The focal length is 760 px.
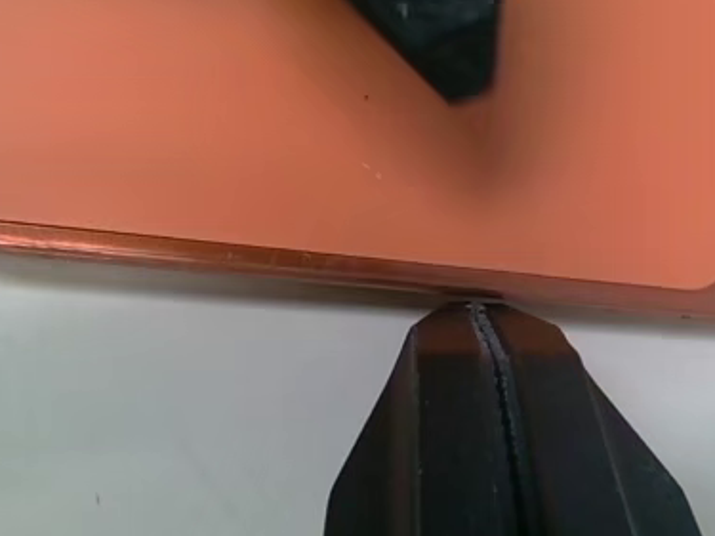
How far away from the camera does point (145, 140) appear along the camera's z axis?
8.2 centimetres

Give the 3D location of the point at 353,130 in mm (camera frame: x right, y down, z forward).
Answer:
(0, -16, 87)

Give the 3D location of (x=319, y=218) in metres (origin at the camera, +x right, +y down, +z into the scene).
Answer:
(-0.004, -0.006, 0.087)

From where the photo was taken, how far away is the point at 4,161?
0.078 m

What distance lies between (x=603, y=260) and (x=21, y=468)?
75mm

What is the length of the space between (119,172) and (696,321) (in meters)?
0.081

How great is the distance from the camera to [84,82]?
8.0 cm

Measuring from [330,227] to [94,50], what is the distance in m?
0.031

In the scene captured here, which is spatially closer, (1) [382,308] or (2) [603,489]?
(2) [603,489]

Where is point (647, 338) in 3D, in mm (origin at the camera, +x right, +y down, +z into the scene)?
(42, 10, 105)

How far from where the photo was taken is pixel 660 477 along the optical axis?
0.063 metres

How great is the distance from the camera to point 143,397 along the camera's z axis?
9.1 centimetres

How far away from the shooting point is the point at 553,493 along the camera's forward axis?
5.9 cm

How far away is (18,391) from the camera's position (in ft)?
0.288

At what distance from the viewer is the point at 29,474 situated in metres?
0.087

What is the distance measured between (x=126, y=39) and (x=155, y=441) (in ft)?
0.150

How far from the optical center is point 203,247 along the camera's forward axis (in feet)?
0.276

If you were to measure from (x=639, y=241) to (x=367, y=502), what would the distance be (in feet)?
0.188

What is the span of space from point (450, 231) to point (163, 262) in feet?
0.109
